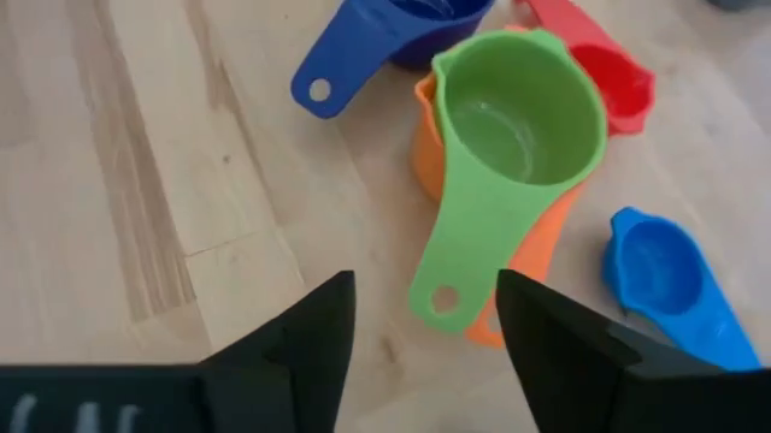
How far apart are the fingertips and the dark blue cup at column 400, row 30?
The dark blue cup at column 400, row 30 is located 12.9cm from the end effector's fingertips.
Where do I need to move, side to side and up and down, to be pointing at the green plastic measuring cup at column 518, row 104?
In the plane at right angles to the fingers, the tool must move to align with the green plastic measuring cup at column 518, row 104 by 5.5cm right and 4.1cm up.
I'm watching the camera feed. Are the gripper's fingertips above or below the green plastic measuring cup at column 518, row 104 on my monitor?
In the picture, the gripper's fingertips are below the green plastic measuring cup at column 518, row 104.
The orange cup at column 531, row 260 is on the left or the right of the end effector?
Aligning the TCP with the orange cup at column 531, row 260 requires a shift to the right.
